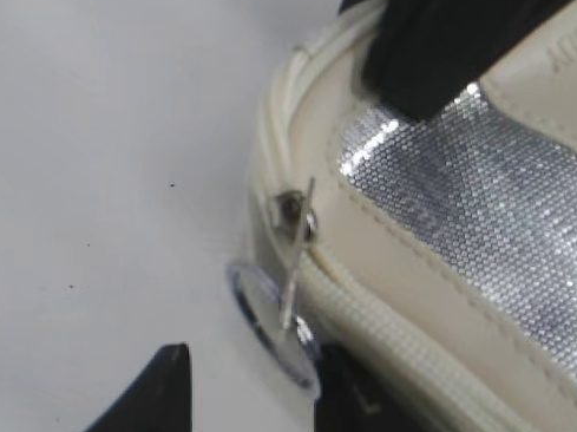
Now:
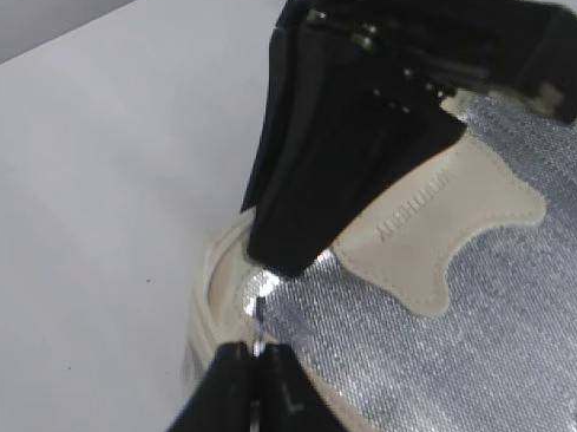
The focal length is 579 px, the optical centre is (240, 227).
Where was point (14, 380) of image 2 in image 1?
[9, 270]
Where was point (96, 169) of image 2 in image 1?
[116, 15]
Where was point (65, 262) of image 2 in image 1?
[76, 128]
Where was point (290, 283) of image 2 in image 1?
[412, 129]
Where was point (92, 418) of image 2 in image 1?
[109, 322]
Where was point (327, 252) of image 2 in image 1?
[474, 84]
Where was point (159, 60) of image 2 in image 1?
out of view
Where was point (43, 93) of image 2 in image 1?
out of view
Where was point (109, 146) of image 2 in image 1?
out of view
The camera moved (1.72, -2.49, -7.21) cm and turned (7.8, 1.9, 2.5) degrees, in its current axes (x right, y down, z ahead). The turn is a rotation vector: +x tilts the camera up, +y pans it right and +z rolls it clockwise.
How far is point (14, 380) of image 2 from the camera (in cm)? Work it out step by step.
Same point in image 1: (9, 270)
Lens distortion: small
With the camera's turn undone = (9, 270) rotated by (-7.8, -1.9, -2.5) degrees = (-15, 363)
Shift in x = -15 − 14 = -29 px
Pixels from centre = -15 − 240 = -255 px
Depth = (focal length × move right − pixels from centre × move ahead) ÷ shift = (579 × 1.72 − (-255) × (-7.21)) ÷ (-29) = (995.88 − 1838.55) ÷ (-29) = -842.67 ÷ (-29) = 29.1 cm
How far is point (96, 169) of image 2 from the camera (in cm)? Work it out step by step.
Same point in image 1: (116, 15)
Lens distortion: small
With the camera's turn undone = (116, 15) rotated by (-7.8, -1.9, -2.5) degrees = (94, 105)
Shift in y = 105 − 169 = -64 px
Pixels from centre = 105 − 227 = -122 px
Depth = (focal length × move down − pixels from centre × move ahead) ÷ shift = (579 × (-2.49) − (-122) × (-7.21)) ÷ (-64) = (-1441.71 − 879.62) ÷ (-64) = -2321.33 ÷ (-64) = 36.3 cm
